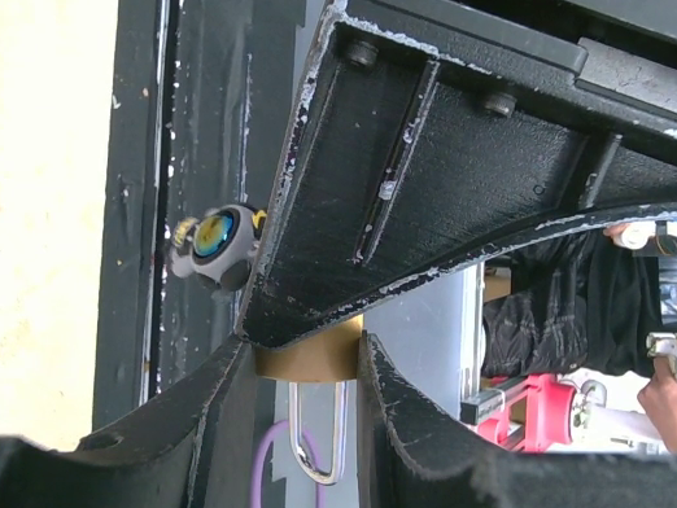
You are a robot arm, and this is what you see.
is the surface at x=675, y=22 further away than 40 mm from cam Yes
How far into the scene is the surface at x=557, y=279, counting from the camera? About 959 mm.
The surface at x=675, y=22 is how far from the surface at x=493, y=324? 867 mm or so.
Find the distance between the surface at x=471, y=106 and the camera. Roughly 101 mm from the viewpoint.
Check whether the surface at x=620, y=29 lies at a greater depth than the surface at x=262, y=114. No
How far does the surface at x=493, y=324 lie from the point of view of this shot? 908 mm or so.
